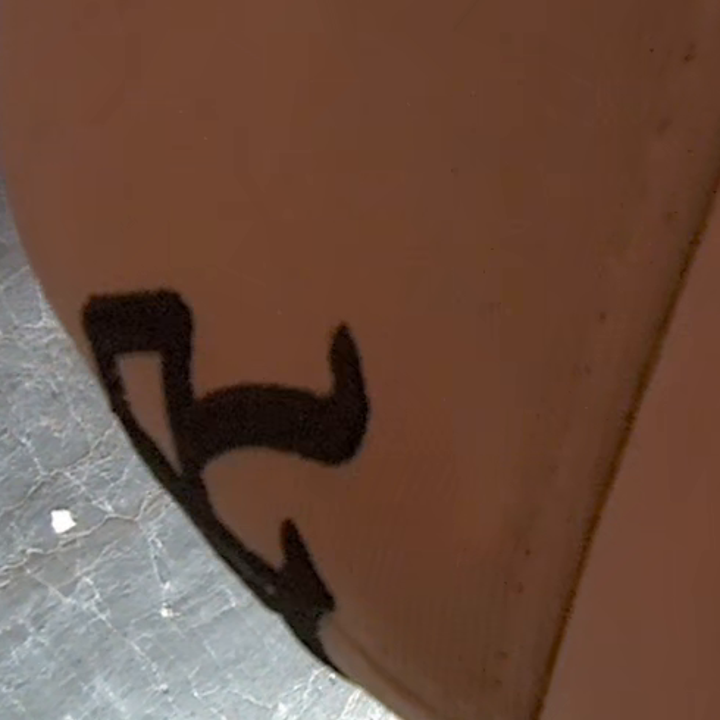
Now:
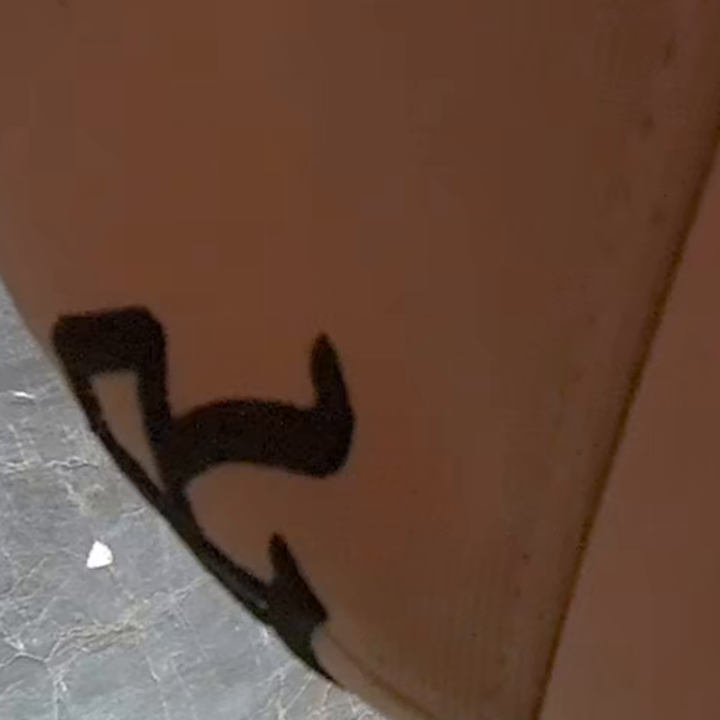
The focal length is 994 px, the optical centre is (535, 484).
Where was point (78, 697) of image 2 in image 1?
[174, 551]
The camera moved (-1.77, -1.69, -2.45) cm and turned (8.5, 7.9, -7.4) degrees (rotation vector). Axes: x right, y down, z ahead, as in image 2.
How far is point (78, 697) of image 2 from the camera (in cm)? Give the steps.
In image 1: (174, 551)
Lens distortion: small, but non-square pixels can throw off triangulation
Estimated depth: about 33.5 cm
